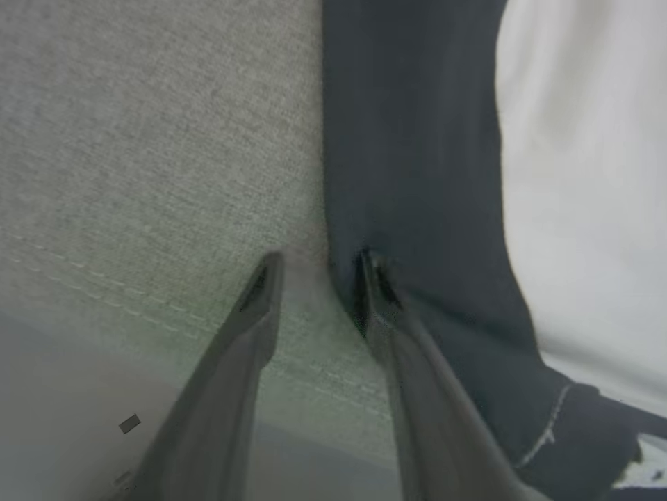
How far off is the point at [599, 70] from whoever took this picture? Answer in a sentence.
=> Relative to the camera, the point at [599, 70] sits at a depth of 0.132 m.
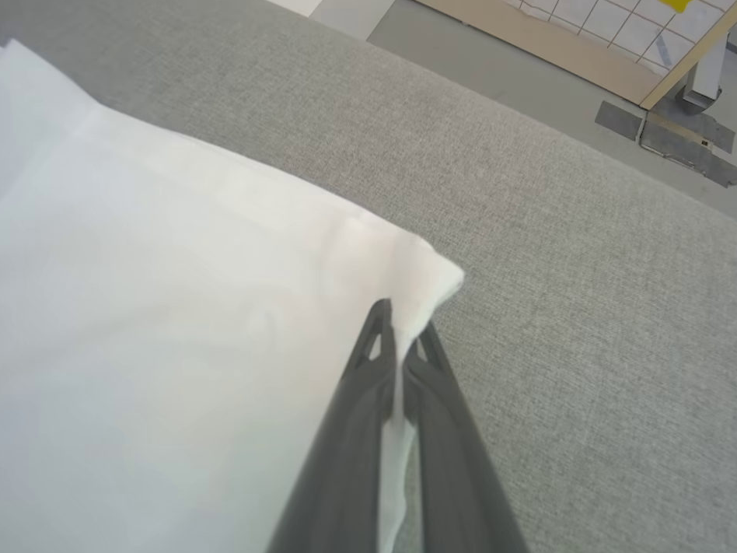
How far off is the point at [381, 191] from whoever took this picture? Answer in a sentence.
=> Relative to the camera, the point at [381, 191] sits at a depth of 0.170 m.
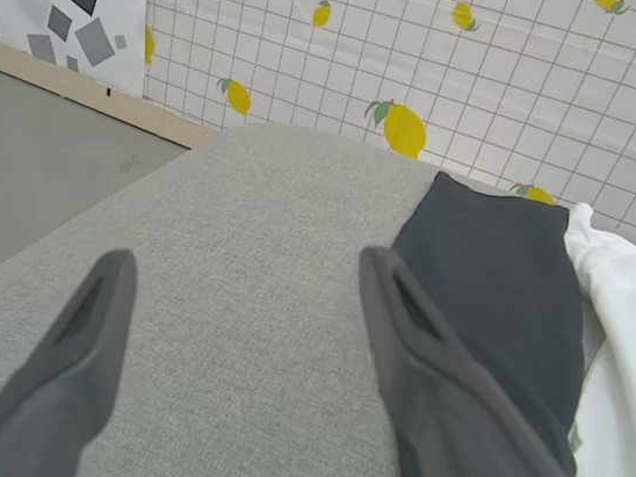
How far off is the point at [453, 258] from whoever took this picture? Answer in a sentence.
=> Relative to the camera, the point at [453, 258] sits at a depth of 0.414 m.
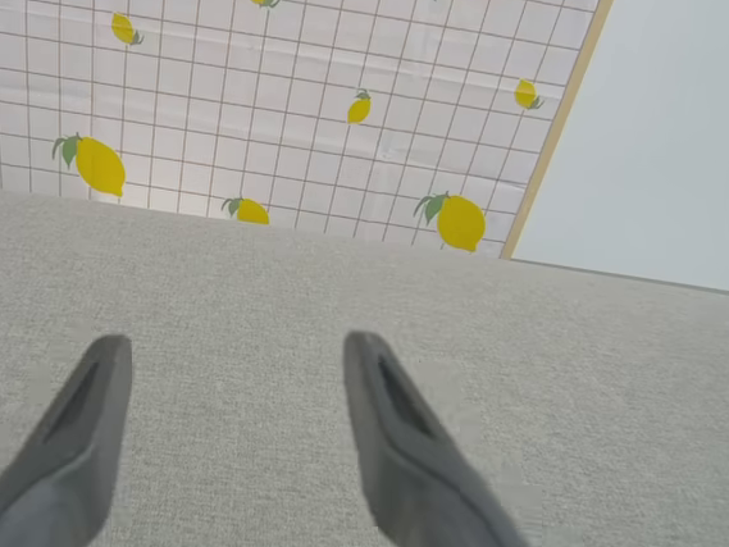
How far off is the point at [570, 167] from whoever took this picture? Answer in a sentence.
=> Relative to the camera, the point at [570, 167] sits at a depth of 1.254 m.
